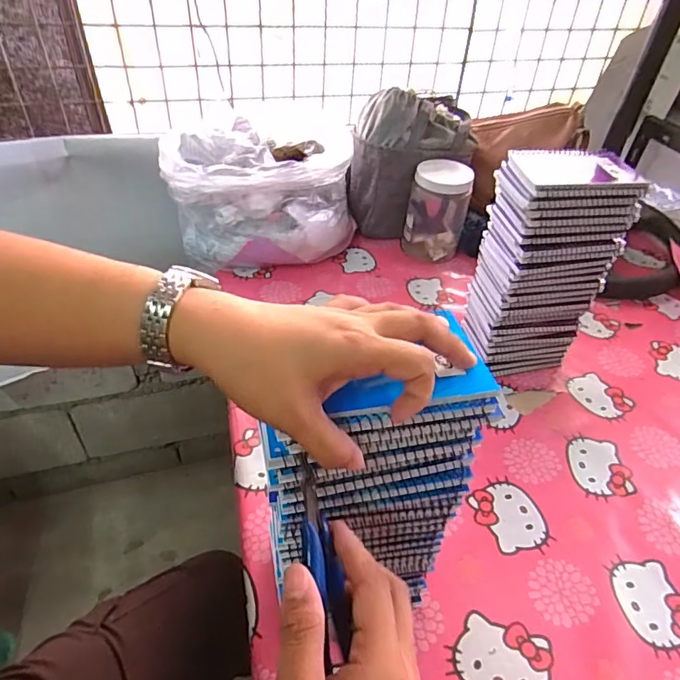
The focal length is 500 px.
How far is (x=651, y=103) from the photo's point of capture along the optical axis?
103.1 centimetres

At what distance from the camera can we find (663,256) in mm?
978

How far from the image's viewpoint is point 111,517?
1244mm

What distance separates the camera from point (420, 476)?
1.106ft

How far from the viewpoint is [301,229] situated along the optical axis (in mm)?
807

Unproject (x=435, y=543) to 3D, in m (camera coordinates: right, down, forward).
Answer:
(0.078, 0.166, 0.409)

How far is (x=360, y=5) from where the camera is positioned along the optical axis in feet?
2.737

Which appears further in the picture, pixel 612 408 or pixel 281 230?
pixel 281 230

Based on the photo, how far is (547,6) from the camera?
92.5 cm

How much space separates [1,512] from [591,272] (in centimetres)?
139.7

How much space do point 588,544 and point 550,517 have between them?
0.143ft

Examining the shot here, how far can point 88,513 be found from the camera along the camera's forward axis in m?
1.247

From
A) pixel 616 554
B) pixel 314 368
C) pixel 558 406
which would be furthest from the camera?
pixel 558 406

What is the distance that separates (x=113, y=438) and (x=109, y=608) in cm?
74.6

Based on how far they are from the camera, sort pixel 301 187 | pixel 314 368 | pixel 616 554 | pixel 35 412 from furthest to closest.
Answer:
pixel 35 412, pixel 301 187, pixel 616 554, pixel 314 368

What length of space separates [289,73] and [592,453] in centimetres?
77.1

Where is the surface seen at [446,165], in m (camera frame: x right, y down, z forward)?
(0.182, -0.299, 0.858)

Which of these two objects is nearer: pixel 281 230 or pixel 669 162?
pixel 281 230

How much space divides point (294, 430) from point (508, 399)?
1.585 feet

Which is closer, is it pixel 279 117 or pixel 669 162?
pixel 279 117

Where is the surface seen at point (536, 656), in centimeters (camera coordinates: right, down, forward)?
(17.8, 28.6, 45.3)

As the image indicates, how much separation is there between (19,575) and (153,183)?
3.175ft

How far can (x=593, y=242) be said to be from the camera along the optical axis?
578 millimetres
